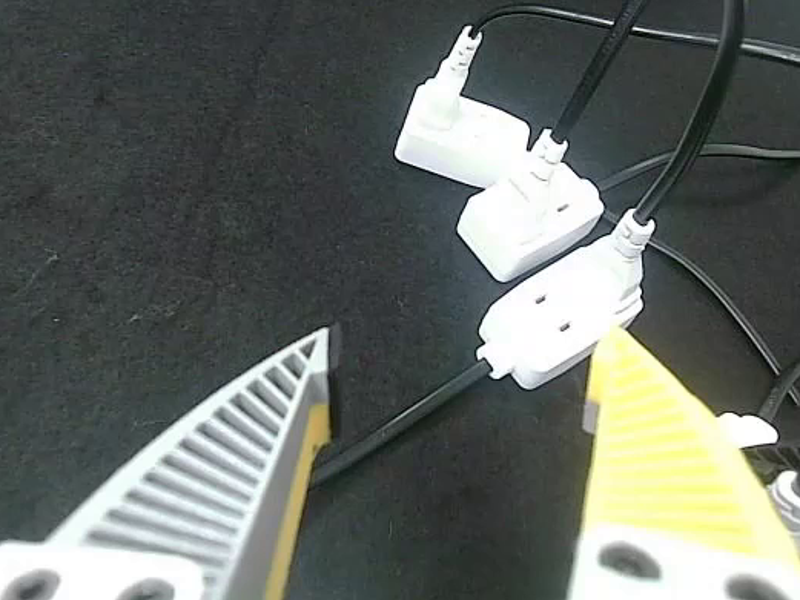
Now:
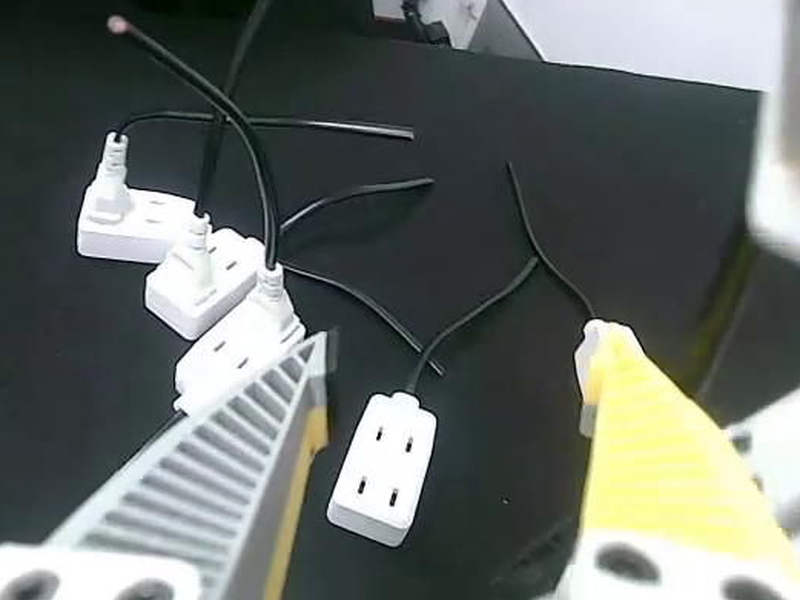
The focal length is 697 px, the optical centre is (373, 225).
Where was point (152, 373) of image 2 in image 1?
[453, 311]
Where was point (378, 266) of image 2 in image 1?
[731, 248]
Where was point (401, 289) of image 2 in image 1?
[759, 284]
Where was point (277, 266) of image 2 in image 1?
[648, 222]
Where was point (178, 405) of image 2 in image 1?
[481, 354]
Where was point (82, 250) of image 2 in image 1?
[400, 155]
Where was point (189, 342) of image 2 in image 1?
[503, 286]
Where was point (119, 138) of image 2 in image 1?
[474, 34]
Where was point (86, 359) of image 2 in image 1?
[389, 276]
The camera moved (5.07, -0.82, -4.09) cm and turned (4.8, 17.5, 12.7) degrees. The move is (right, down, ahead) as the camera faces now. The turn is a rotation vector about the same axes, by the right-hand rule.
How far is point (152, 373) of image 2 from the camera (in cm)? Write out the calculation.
In image 1: (453, 311)
Lens distortion: small
Corrected for the turn = (453, 311) rotated by (-4.8, -17.5, -12.7) degrees = (264, 376)
Disparity in x = 264 − 152 = 112 px
Pixels from centre = 264 − 373 = -109 px
Depth = (focal length × move right − pixels from centre × move ahead) / disparity = (697 × 5.07 − (-109) × (-4.09)) / 112 = (3533.79 − 445.81) / 112 = 3087.98 / 112 = 27.6 cm
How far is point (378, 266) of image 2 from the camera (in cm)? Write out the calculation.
In image 1: (731, 248)
Lens distortion: small
Corrected for the turn = (731, 248) rotated by (-4.8, -17.5, -12.7) degrees = (497, 252)
Disparity in x = 497 − 378 = 119 px
Pixels from centre = 497 − 373 = 124 px
Depth = (focal length × move right − pixels from centre × move ahead) / disparity = (697 × 5.07 − 124 × (-4.09)) / 119 = (3533.79 − (-507.16)) / 119 = 4040.95 / 119 = 34.0 cm
